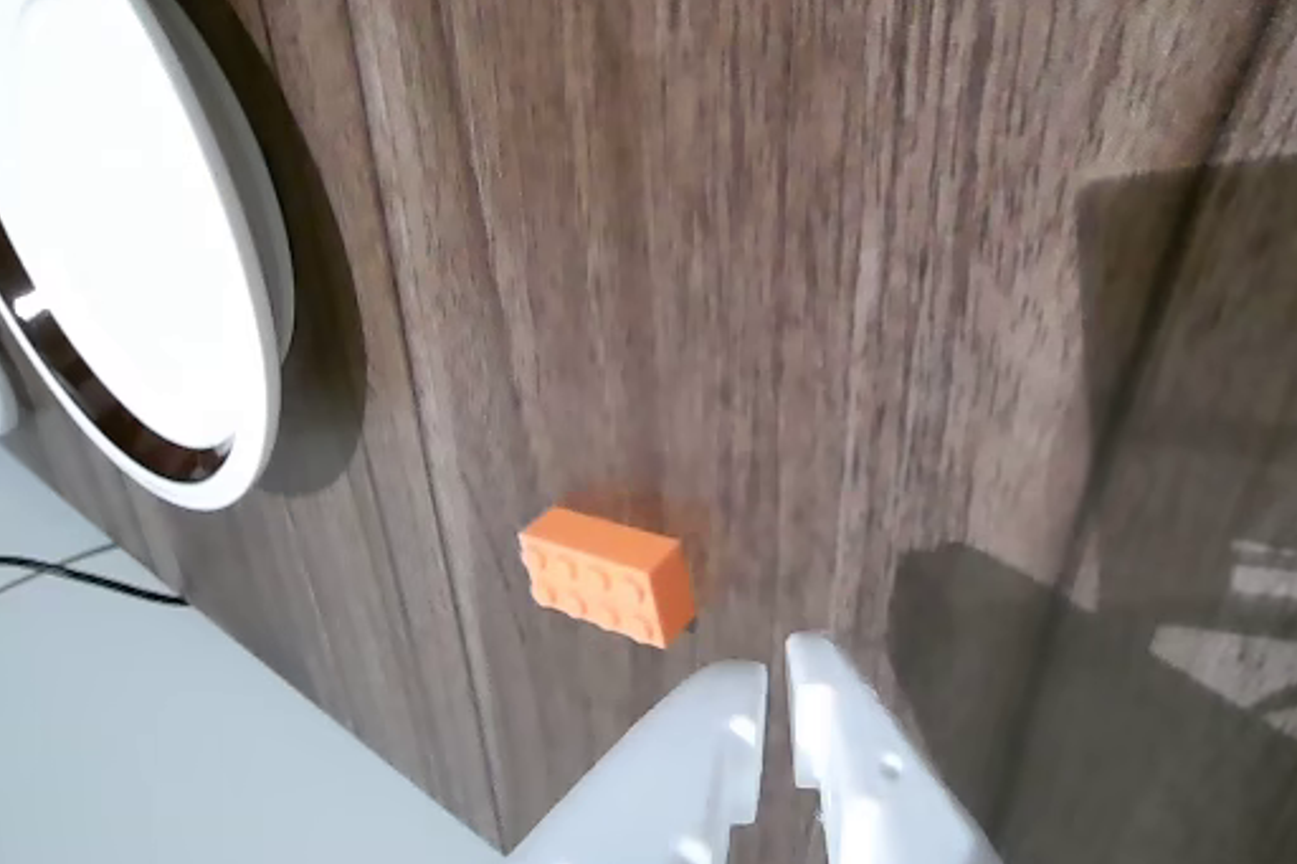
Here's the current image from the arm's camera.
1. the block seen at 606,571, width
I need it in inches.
0.8 inches.
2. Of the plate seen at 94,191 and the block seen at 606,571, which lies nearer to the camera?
The block.
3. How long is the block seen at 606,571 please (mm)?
39 millimeters.
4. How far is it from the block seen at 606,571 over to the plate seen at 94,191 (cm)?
19.8 centimeters.
